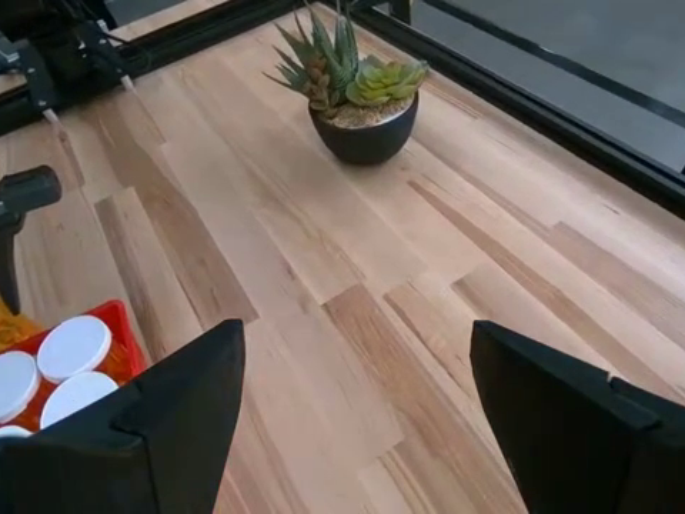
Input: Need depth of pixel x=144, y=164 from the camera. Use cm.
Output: 50.3 centimetres
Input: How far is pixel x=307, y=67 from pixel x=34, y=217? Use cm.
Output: 32.3 centimetres
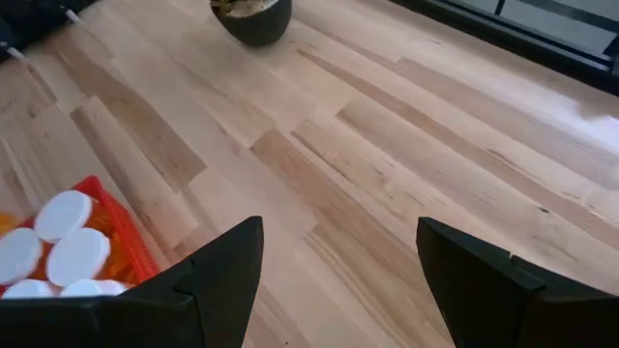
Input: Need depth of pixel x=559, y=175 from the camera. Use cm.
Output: 27.1 centimetres
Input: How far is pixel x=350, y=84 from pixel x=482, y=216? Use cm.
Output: 19.6 centimetres
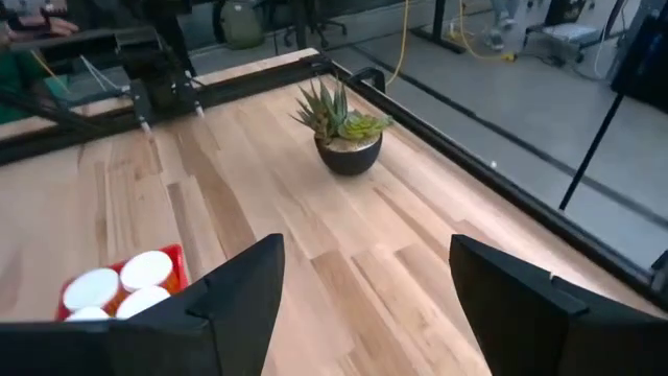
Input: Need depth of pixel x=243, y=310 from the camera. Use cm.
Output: 7.2 centimetres
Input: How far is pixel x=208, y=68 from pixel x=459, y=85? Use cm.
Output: 220.8 centimetres
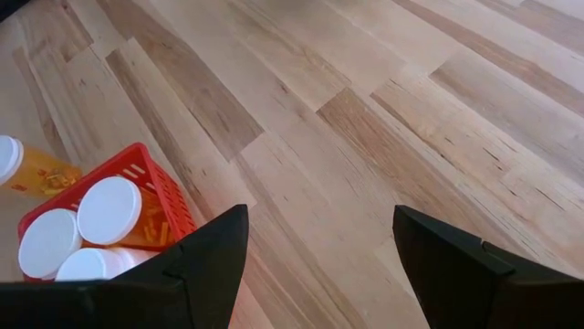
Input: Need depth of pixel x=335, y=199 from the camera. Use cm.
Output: 23.1 centimetres
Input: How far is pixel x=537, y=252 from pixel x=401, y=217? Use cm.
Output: 15.5 centimetres
